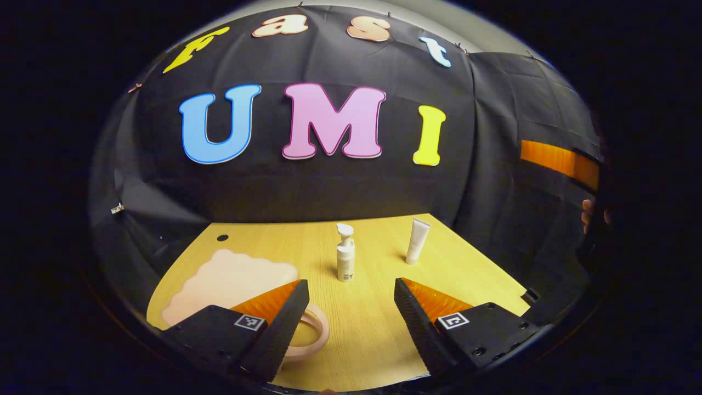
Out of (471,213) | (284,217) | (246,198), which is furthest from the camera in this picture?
(471,213)

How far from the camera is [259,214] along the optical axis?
672mm

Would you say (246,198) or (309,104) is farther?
(246,198)

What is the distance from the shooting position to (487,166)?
74.4cm

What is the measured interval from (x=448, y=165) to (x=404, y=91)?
0.442 meters

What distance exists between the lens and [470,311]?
0.062m

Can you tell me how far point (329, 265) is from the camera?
510mm

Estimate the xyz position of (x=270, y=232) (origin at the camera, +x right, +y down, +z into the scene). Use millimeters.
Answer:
(-346, 147, 662)

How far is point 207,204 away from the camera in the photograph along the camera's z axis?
58.1 cm

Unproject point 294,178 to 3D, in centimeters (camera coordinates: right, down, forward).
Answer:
(-22.0, -9.5, 62.1)

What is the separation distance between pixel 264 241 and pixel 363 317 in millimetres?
476

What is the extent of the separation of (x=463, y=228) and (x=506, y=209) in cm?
30.5

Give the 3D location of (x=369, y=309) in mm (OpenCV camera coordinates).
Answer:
(34, 290, 346)

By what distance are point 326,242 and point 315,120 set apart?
49.0 cm

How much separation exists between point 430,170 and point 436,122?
0.847 ft

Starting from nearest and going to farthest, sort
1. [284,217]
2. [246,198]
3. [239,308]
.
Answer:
[239,308] < [246,198] < [284,217]

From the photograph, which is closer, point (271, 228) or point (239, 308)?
point (239, 308)

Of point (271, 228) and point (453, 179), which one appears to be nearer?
point (271, 228)

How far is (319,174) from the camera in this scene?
636 mm

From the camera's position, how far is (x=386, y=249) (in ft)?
1.944

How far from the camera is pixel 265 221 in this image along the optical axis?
2.294 ft

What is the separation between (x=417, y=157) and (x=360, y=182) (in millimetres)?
277

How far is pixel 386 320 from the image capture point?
1.025ft
